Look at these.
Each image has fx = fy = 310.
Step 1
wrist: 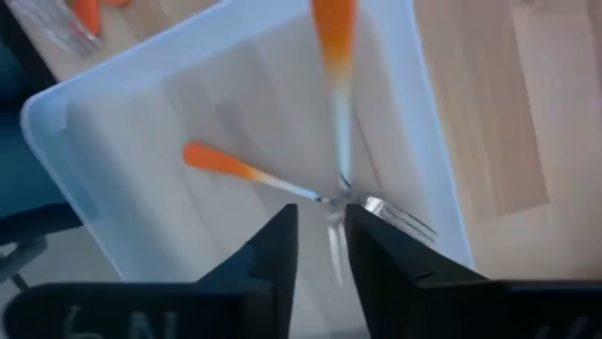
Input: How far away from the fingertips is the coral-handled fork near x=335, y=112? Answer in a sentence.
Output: That's about 0.096m.
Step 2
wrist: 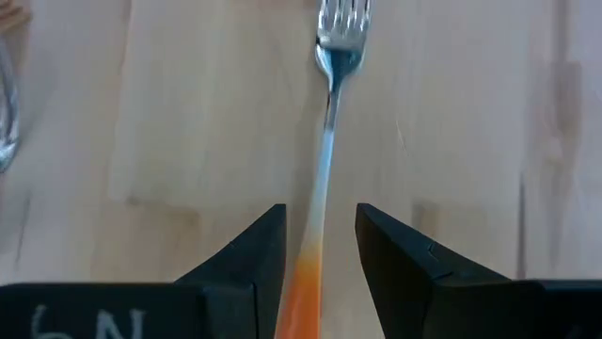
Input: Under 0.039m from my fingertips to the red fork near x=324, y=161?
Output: Yes
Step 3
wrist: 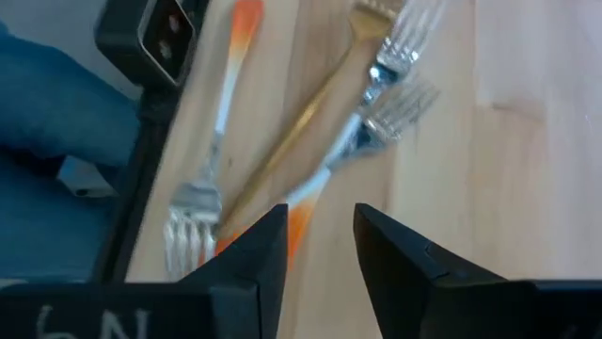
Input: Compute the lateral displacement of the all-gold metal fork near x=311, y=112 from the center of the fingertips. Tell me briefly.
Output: Roughly 0.003m left.
